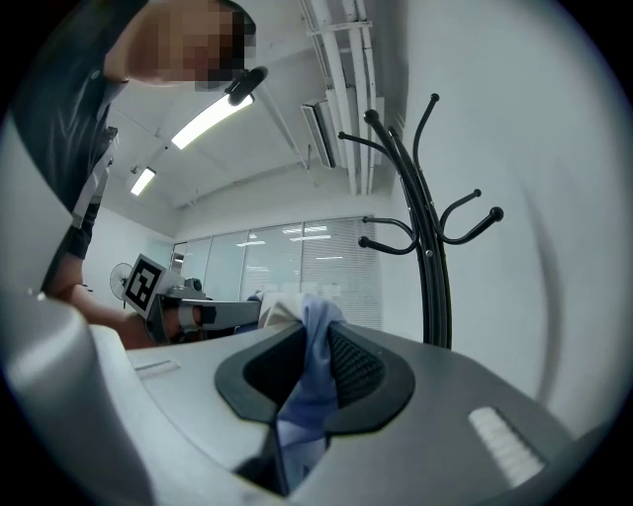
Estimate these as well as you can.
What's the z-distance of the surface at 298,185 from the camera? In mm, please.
about 2603 millimeters
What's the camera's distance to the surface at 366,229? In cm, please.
about 209.0 centimeters
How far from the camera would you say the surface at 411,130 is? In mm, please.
about 938 millimeters
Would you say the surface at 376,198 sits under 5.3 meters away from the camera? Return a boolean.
true
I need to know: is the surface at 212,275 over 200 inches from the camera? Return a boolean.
false
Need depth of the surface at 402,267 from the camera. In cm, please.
about 175.7 centimeters
